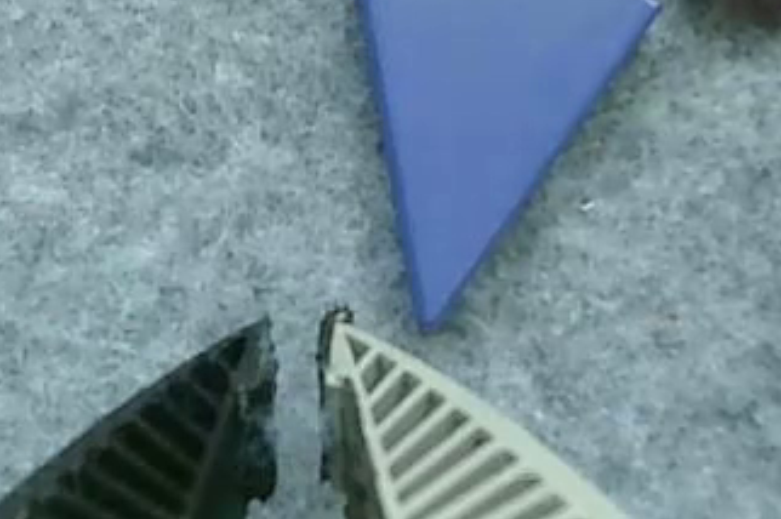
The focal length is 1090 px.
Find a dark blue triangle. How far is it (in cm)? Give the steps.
Location: (469, 59)
Edge pixels: (369, 59), (657, 6)
Size in pixels = √((657 - 369)² + (59 - 6)²) = 293 px
Actual size ≈ 3.3 cm
Distance from the camera = focal length × actual size / size in pixels = 1090 × 3.3 / 293 = 12.3 cm
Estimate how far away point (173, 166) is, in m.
0.136
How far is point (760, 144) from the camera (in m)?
0.133
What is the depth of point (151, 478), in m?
0.101
